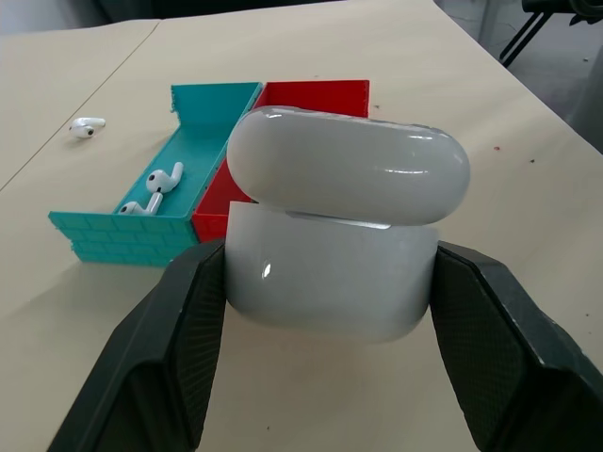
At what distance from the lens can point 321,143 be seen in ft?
0.26

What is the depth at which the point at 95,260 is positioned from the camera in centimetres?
21.4

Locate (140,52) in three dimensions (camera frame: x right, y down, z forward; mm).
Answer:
(-235, -260, 542)

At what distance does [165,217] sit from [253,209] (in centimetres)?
10.4

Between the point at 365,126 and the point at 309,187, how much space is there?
18 mm

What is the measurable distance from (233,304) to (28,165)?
1.110 feet

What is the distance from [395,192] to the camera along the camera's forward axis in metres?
0.08

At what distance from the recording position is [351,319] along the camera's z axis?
0.08 metres

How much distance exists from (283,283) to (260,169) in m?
0.03

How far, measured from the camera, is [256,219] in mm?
86

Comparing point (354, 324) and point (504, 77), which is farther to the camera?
point (504, 77)

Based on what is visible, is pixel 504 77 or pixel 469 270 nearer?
pixel 469 270

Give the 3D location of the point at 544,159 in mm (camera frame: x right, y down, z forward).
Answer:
(168, -47, 252)

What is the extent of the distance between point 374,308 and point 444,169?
0.111ft

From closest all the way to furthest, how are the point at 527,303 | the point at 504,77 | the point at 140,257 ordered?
the point at 527,303, the point at 140,257, the point at 504,77

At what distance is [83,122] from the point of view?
0.35m

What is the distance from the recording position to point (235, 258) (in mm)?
88

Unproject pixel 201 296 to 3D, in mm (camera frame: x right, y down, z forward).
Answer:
(-20, 14, 74)

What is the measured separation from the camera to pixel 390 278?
0.272 feet

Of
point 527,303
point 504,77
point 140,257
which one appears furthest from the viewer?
point 504,77

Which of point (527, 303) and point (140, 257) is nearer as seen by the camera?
point (527, 303)

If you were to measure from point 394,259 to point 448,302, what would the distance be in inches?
0.62

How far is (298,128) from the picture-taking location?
79mm
